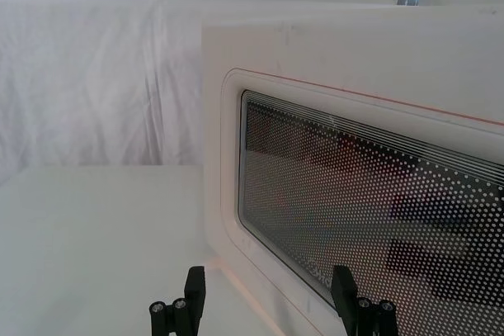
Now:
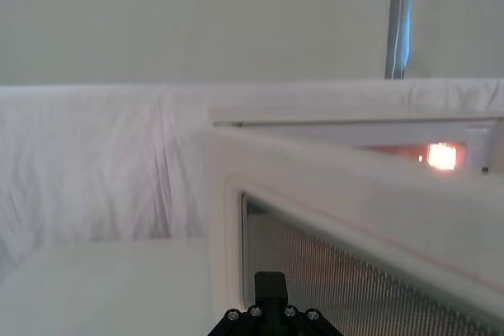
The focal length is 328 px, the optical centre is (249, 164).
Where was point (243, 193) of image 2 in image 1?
[244, 90]
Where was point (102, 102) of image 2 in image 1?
[87, 13]
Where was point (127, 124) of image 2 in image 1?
[115, 39]
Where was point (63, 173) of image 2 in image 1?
[47, 92]
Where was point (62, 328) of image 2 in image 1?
[47, 240]
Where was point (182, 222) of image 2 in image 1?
[174, 150]
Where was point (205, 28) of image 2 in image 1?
out of view
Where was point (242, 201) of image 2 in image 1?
[242, 100]
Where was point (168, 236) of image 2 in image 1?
[160, 164]
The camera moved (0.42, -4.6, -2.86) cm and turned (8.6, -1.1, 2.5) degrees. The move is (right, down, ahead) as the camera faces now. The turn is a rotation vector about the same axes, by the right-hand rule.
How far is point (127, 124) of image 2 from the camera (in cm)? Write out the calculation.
Match in image 1: (115, 39)
Lens distortion: small
Corrected for the turn = (115, 39) rotated by (-8.6, 1.1, -2.5) degrees = (124, 99)
Parallax in y = 99 - 124 = -25 px
Pixels from centre = 99 - 164 = -65 px
Depth = (focal length * move down - pixels from centre * move ahead) / parallax = (328 * (-4.6) - (-65) * (-2.86)) / (-25) = (-1508.8 - 185.9) / (-25) = -1694.7 / (-25) = 67.8 cm
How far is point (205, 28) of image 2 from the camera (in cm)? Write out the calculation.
Match in image 1: out of view, so can't triangulate
Estimated depth: about 88.1 cm
